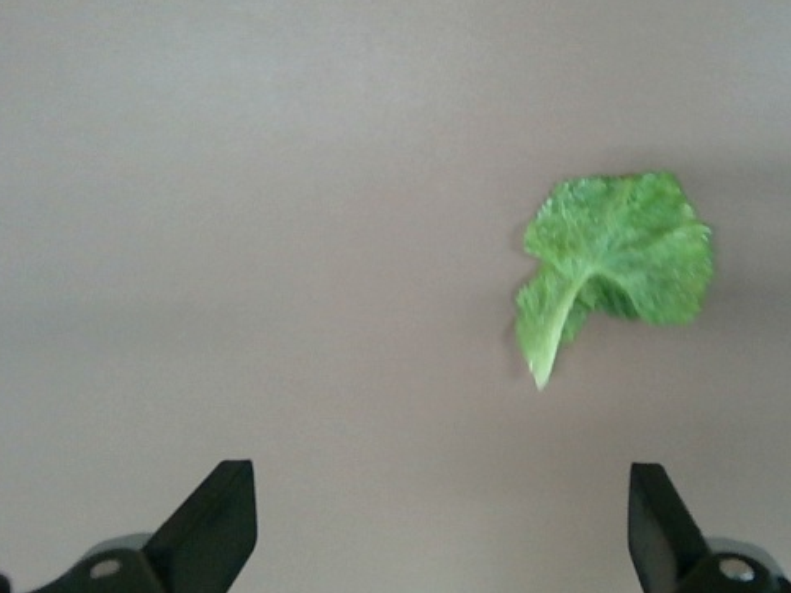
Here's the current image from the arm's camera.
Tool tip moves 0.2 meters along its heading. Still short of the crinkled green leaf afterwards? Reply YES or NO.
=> YES
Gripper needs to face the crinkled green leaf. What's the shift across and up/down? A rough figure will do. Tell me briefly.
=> 0.10 meters right and 0.04 meters up, then it's aligned.
